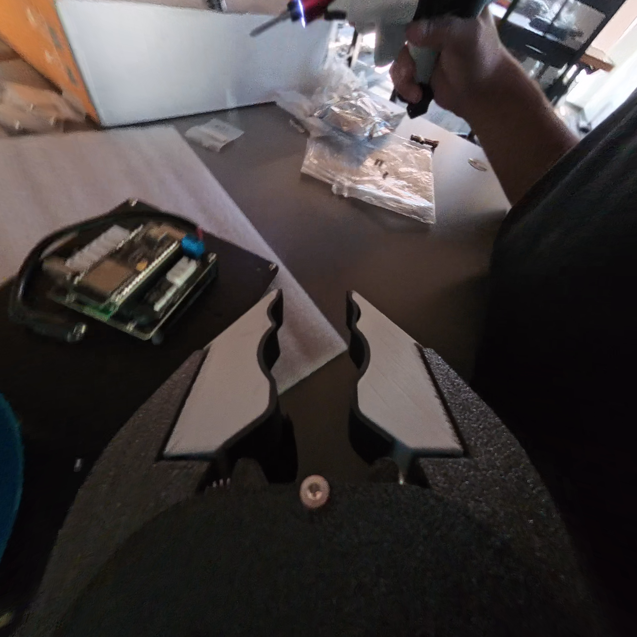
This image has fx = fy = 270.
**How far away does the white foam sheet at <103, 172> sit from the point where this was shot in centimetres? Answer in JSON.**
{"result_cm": 23.4}

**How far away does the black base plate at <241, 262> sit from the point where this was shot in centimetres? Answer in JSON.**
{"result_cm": 20.5}

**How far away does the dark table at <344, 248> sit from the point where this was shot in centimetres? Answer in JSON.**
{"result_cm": 25.9}

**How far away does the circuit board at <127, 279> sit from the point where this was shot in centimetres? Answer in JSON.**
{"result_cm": 14.2}

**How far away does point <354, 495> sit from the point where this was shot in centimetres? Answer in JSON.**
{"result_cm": 5.1}

